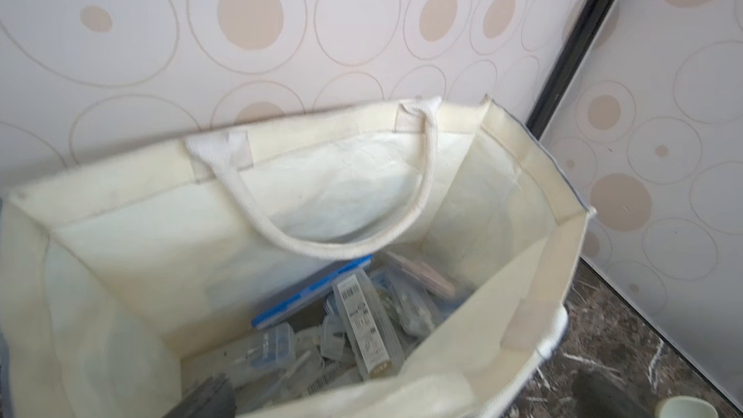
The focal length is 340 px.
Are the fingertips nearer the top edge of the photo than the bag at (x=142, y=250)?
No.

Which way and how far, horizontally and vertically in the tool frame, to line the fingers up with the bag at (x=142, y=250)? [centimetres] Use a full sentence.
Aligning the claw with the bag at (x=142, y=250) in the gripper frame takes 18.0 cm left and 4.8 cm down.

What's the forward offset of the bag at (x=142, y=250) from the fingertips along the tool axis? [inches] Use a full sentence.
The along-axis distance from the fingertips to the bag at (x=142, y=250) works out to 5.2 in.

